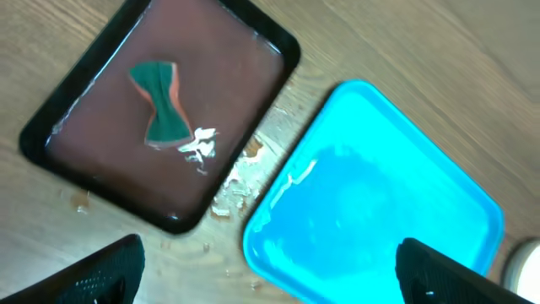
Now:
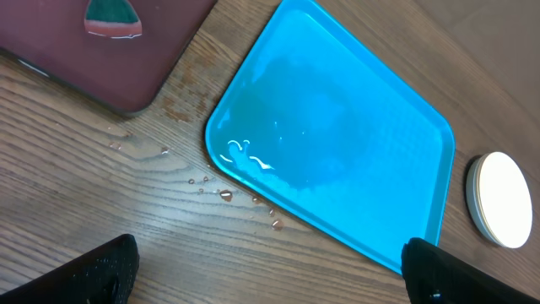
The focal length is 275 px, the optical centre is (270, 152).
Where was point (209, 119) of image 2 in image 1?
[250, 220]
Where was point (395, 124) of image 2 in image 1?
[438, 210]
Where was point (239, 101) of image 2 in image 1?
[279, 199]
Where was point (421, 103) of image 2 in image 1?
[473, 188]
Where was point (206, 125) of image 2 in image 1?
[246, 226]
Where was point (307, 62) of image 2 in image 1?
[354, 150]
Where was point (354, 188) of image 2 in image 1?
[381, 279]
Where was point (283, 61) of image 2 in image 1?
[328, 152]
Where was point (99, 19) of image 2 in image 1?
[156, 139]
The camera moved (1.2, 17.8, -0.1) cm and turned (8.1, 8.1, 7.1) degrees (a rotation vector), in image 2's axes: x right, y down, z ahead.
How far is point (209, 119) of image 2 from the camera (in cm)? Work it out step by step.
Match in image 1: (250, 220)
Lens distortion: small
Without the rotation = (250, 220) rotated by (-8.1, -8.1, -7.1) degrees = (220, 269)
Disparity in y = 269 − 119 = 150 px
Pixels from centre = 269 − 152 = 117 px
Depth = (focal length × move down − pixels from centre × move ahead) / disparity = (275 × 17.8 − 117 × (-0.1)) / 150 = (4895 − (-11.7)) / 150 = 4906.7 / 150 = 32.7 cm
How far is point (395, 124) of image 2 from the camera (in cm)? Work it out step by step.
Match in image 1: (438, 210)
Lens distortion: small
Without the rotation = (438, 210) rotated by (-8.1, -8.1, -7.1) degrees = (401, 228)
Disparity in y = 228 − 124 = 104 px
Pixels from centre = 228 − 152 = 76 px
Depth = (focal length × move down − pixels from centre × move ahead) / disparity = (275 × 17.8 − 76 × (-0.1)) / 104 = (4895 − (-7.6)) / 104 = 4902.6 / 104 = 47.1 cm
